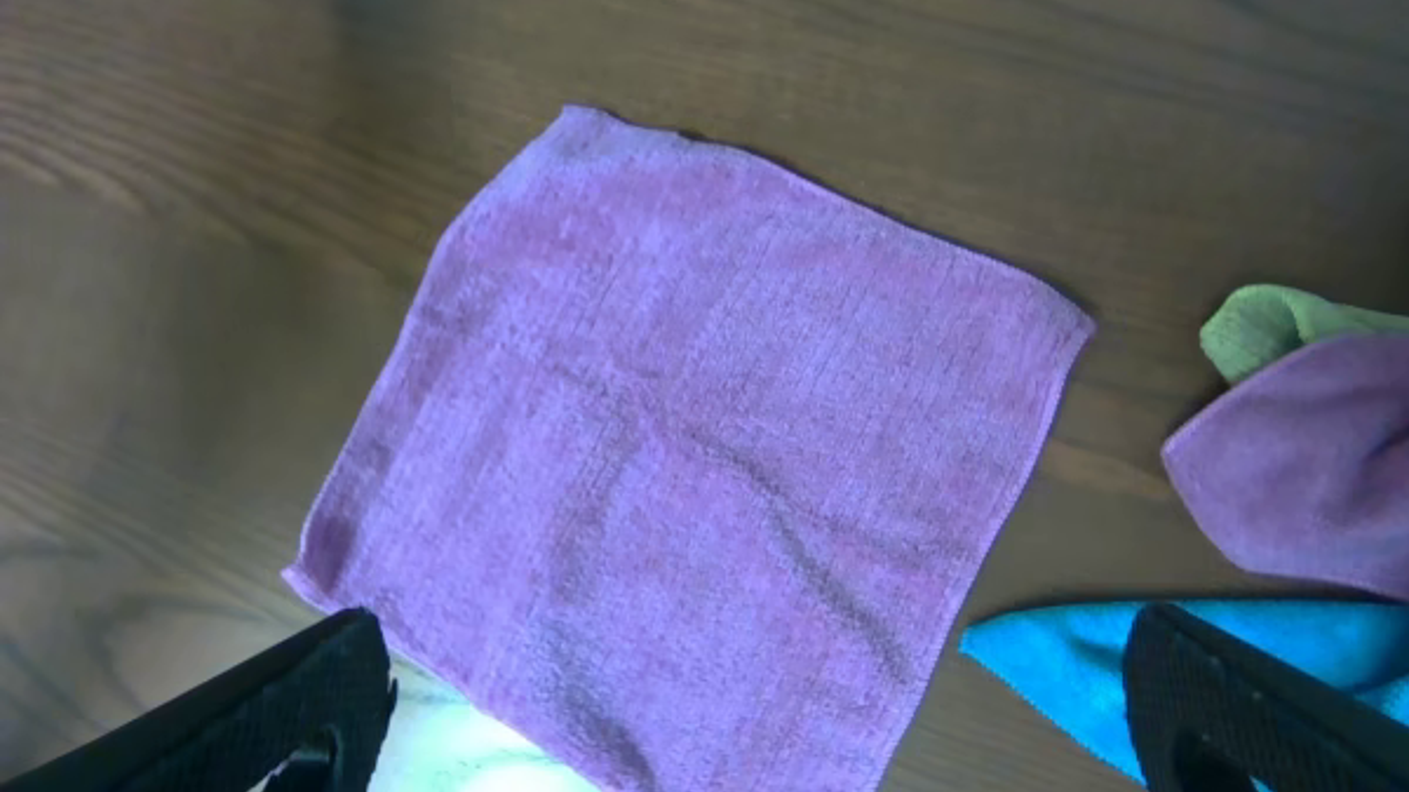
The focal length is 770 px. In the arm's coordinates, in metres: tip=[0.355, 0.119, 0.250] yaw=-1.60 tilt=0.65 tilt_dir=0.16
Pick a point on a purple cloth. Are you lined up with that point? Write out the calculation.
Purple cloth: at (670, 494)
Spot straight below the gripper: (823, 579)
Gap right in the picture ~ -0.072 m
Gap up in the picture ~ 0.038 m
Picture right, in the arm's axes = (cos(yaw), sin(yaw)) = (cos(-1.60), sin(-1.60)) = (-0.029, -1.000)
Picture up, in the arm's axes = (-sin(yaw), cos(yaw)) = (1.000, -0.029)
Move = gap right * picture right + gap up * picture up = -0.072 * (-0.029, -1.000) + 0.038 * (1.000, -0.029) = (0.040, 0.071) m
Goal = tip + move = (0.355, 0.119) + (0.040, 0.071) = (0.395, 0.190) m
Length of the move = sqrt(0.040**2 + 0.071**2) = 0.081 m
Lined up (within 0.02 m)? 0.081 >= 0.02, so no
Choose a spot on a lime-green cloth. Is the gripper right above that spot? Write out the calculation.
Lime-green cloth: at (1276, 318)
Spot straight below the gripper: (823, 579)
Gap right in the picture ~ 0.194 m
Gap up in the picture ~ 0.111 m
Picture right, in the arm's axes = (cos(yaw), sin(yaw)) = (cos(-1.60), sin(-1.60)) = (-0.029, -1.000)
Picture up, in the arm's axes = (-sin(yaw), cos(yaw)) = (1.000, -0.029)
Move = gap right * picture right + gap up * picture up = 0.194 * (-0.029, -1.000) + 0.111 * (1.000, -0.029) = (0.105, -0.197) m
Goal = tip + move = (0.355, 0.119) + (0.105, -0.197) = (0.460, -0.078) m
Length of the move = sqrt(0.105**2 + (-0.197)**2) = 0.223 m
Lined up (within 0.02 m)? 0.223 >= 0.02, so no
